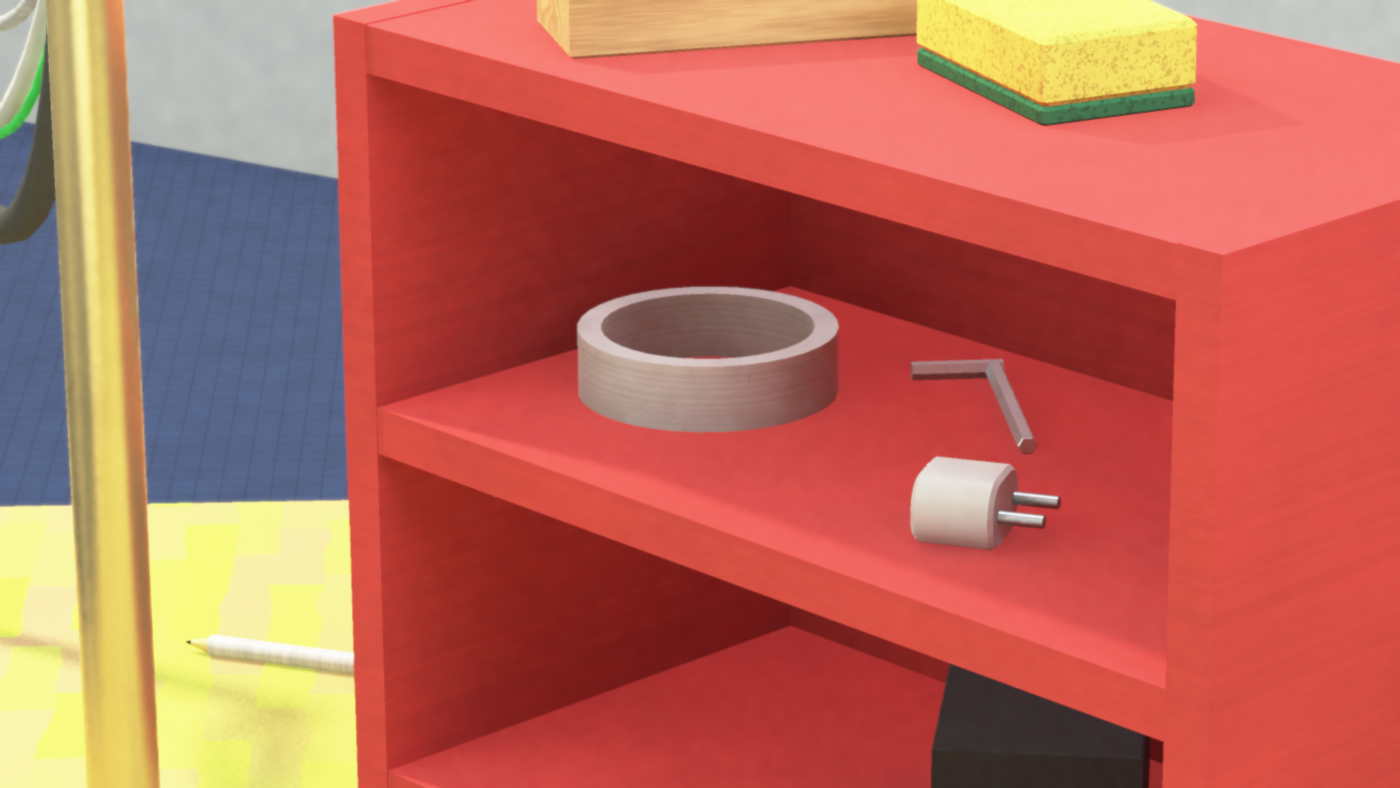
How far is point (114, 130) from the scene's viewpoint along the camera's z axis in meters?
1.480

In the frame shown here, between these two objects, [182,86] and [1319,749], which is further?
[182,86]

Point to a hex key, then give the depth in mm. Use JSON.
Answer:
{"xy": [997, 384], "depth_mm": 1654}

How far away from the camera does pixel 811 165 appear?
1.460m

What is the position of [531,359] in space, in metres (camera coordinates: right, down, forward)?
(-0.061, -0.013, 1.698)

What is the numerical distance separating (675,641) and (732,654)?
0.027 meters

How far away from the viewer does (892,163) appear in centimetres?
143.7

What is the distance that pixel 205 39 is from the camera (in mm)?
6000

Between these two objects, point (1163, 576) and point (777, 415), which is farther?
point (777, 415)

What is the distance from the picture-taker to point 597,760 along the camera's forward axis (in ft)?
5.588

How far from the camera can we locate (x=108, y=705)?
1539 millimetres

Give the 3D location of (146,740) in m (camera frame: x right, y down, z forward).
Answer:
(-0.183, 0.115, 1.547)

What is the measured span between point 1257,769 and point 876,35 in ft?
1.016

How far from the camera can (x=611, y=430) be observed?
1.626 m

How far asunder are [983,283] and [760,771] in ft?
0.641

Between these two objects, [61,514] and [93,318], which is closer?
[93,318]

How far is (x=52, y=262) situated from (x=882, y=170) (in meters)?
4.249

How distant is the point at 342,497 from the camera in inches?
189.45

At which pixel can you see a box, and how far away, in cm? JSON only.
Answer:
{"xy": [1028, 741], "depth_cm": 160.7}
